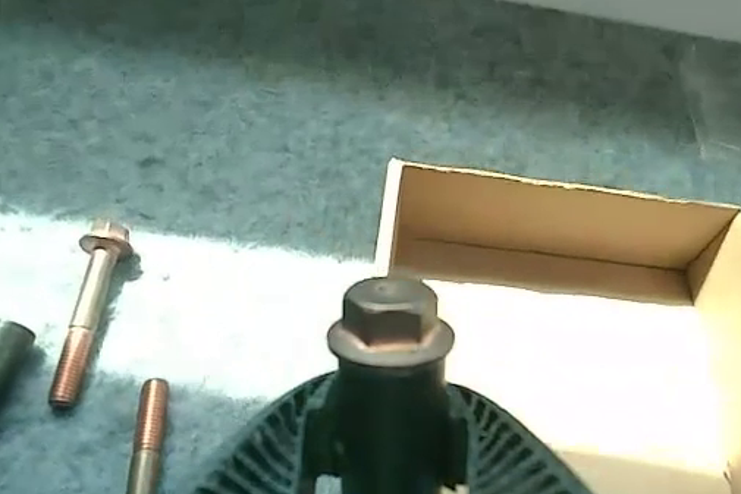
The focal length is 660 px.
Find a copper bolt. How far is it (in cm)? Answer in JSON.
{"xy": [106, 241], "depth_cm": 25.9}
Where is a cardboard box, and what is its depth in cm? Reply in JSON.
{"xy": [631, 310], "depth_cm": 29.0}
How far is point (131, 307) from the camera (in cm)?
26.2
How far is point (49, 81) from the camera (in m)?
0.322
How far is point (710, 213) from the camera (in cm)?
27.2
